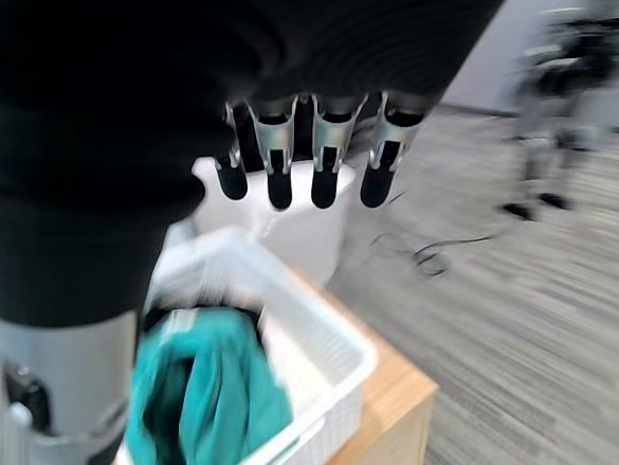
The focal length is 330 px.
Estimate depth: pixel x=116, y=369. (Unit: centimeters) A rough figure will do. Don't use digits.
Eight centimetres
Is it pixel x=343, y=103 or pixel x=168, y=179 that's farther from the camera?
Pixel x=343, y=103
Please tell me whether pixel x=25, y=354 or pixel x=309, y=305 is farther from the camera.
Pixel x=309, y=305
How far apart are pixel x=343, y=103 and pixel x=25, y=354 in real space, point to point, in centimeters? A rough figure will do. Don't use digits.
Thirteen centimetres
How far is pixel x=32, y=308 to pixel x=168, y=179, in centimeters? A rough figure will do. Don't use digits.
Four centimetres
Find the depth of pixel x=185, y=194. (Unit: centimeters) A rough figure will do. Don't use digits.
Seven centimetres
